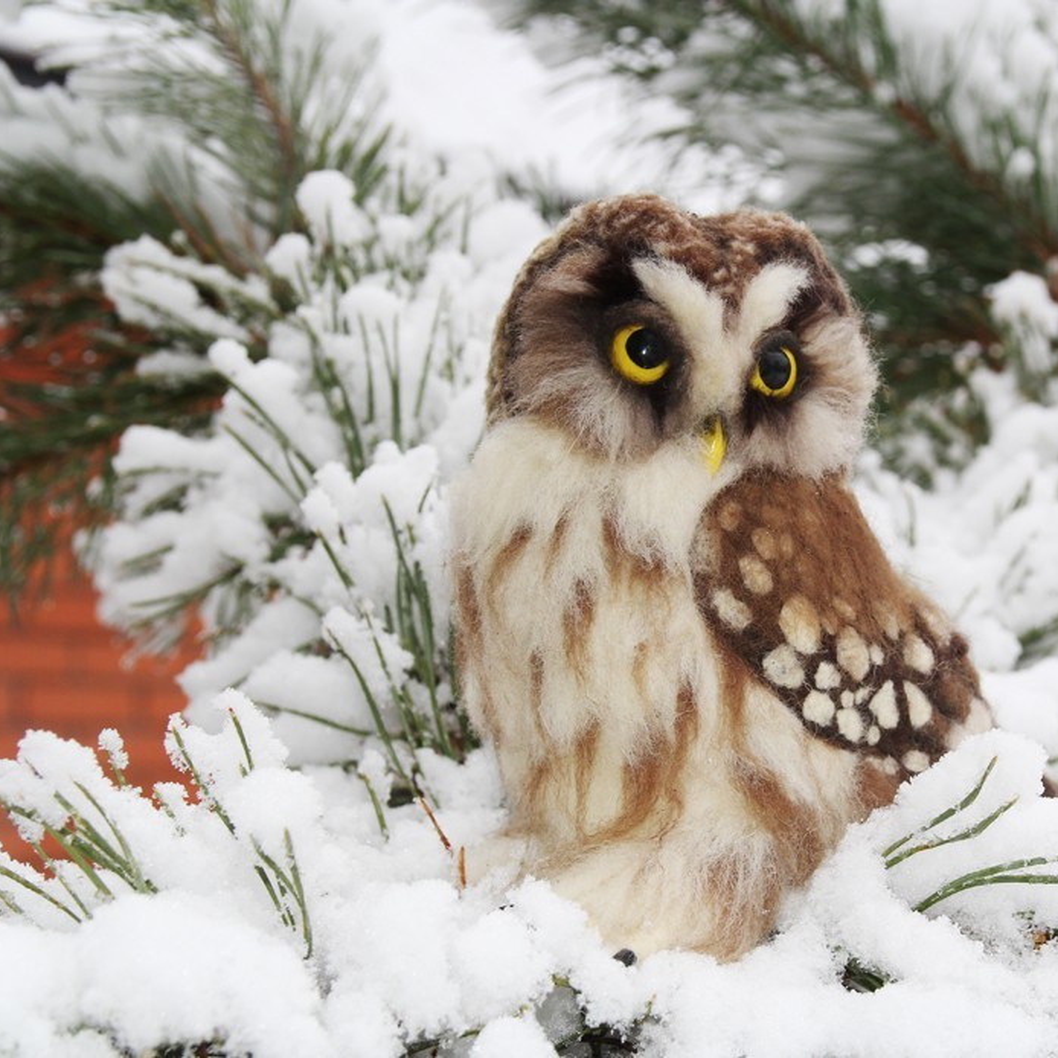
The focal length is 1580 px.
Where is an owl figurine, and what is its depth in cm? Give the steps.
Position in the image: (685, 578)
Edge pixels: (659, 201), (709, 953)
Span in pixels = sqrt((709 - 659)**2 + (953 - 201)**2) = 754 px
Real span ~ 20.0 cm
Distance = focal length * real span / span in pixels = 1580 * 20.0 / 754 = 41.9 cm
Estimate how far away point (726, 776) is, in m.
0.409
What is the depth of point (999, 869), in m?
0.364
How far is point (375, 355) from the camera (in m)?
0.539
